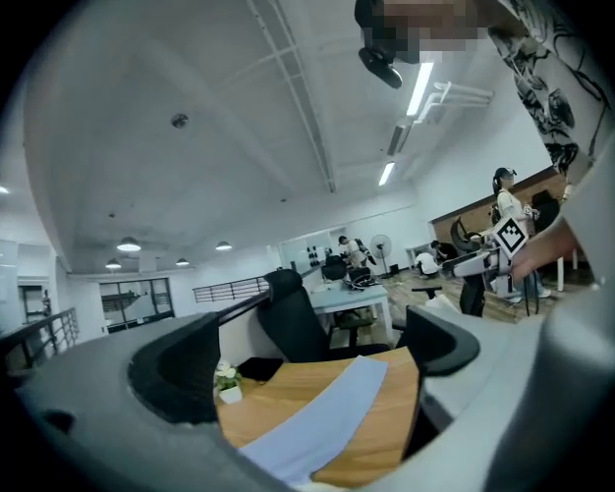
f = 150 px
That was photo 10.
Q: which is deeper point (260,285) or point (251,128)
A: point (260,285)
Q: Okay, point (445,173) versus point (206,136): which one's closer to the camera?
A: point (206,136)
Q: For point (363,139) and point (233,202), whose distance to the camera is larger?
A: point (233,202)
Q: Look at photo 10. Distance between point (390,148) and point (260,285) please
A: about 5.86 m
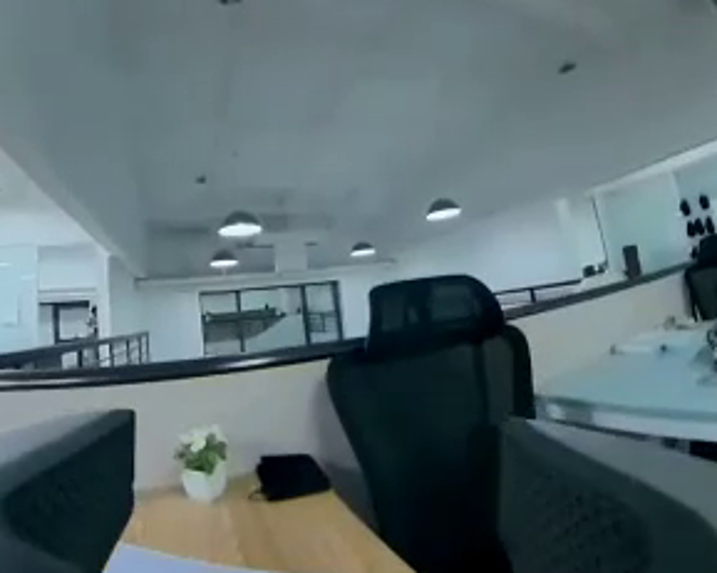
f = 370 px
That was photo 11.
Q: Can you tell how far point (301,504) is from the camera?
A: about 0.64 m
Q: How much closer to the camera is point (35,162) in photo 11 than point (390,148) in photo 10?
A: 0.67 m
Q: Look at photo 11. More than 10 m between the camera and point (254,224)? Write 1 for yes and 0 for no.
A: 0
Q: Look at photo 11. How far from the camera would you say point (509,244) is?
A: about 5.95 m
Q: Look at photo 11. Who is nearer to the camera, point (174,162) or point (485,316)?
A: point (485,316)
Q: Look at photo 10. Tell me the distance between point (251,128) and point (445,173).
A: about 4.55 m
